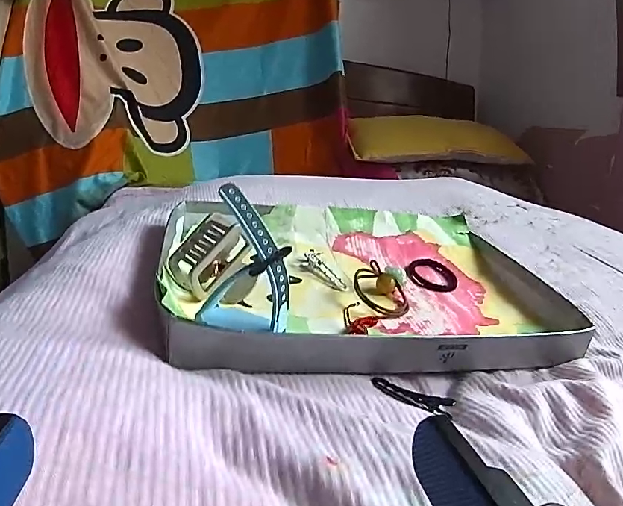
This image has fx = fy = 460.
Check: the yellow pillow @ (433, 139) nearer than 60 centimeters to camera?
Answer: no
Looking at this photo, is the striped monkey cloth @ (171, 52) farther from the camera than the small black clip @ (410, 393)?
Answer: yes
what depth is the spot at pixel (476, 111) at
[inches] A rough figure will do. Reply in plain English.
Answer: The z-distance from the camera to the spot at pixel (476, 111) is 78 inches.
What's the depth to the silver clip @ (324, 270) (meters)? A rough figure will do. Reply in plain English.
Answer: The silver clip @ (324, 270) sits 0.42 meters from the camera.
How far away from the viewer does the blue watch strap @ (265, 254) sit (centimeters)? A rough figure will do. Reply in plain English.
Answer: Seen from the camera, the blue watch strap @ (265, 254) lies at a depth of 25 centimeters.
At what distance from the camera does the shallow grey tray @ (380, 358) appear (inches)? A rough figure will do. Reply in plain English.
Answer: The estimated depth of the shallow grey tray @ (380, 358) from the camera is 11 inches.
